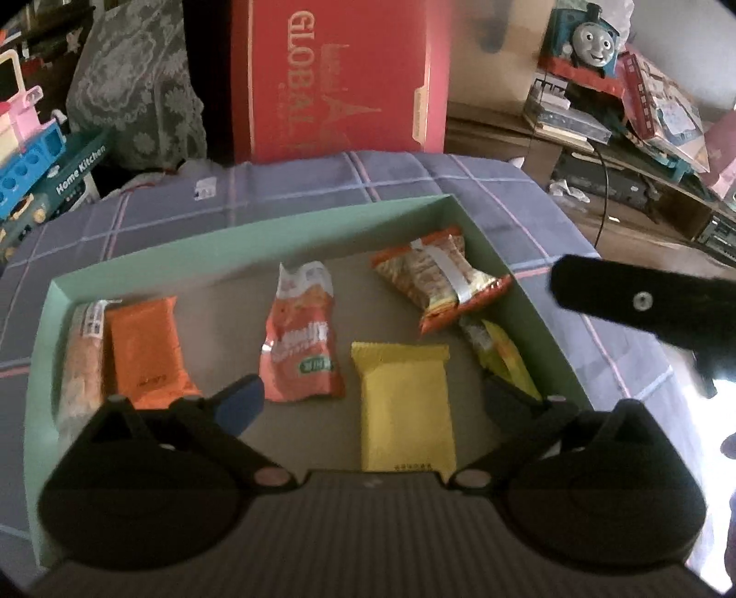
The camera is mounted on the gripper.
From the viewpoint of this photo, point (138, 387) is 7.7 in away.
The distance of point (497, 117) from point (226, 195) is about 20.8 in.
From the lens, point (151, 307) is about 9.3 in away.
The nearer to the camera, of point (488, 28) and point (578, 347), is point (578, 347).
